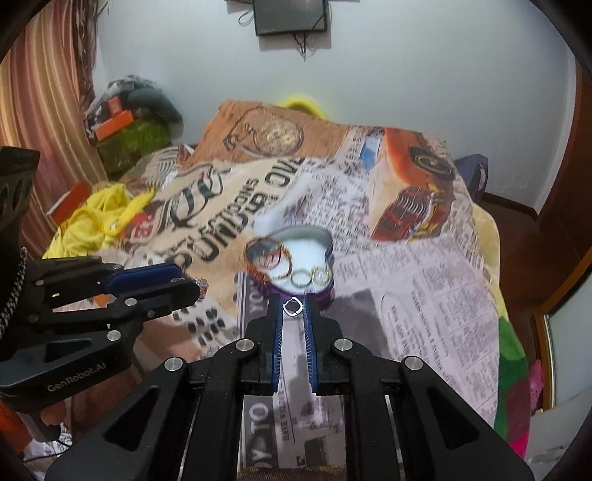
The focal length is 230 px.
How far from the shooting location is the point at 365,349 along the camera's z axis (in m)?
0.076

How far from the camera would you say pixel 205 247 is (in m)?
0.258

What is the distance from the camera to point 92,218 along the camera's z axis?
17.32 inches

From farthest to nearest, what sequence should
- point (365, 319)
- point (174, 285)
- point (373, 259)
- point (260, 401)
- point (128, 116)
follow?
point (128, 116), point (373, 259), point (365, 319), point (260, 401), point (174, 285)

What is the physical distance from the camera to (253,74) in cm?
110.3

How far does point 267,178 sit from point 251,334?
0.311 m

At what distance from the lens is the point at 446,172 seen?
47.6 cm

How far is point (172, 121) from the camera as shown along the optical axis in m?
1.372

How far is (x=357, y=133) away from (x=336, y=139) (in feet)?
0.363

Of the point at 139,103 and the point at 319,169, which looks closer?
the point at 319,169

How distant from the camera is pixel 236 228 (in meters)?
0.296

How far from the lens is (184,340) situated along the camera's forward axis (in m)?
0.180

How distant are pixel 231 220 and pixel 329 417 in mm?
256

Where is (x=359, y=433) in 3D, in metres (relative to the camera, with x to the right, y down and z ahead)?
(0.018, 0.047, 0.040)

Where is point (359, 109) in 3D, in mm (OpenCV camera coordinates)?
(415, -798, 1134)

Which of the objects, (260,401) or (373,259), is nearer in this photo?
(260,401)

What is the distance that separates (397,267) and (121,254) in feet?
1.376

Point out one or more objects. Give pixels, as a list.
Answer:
- plain silver ring (293, 307)
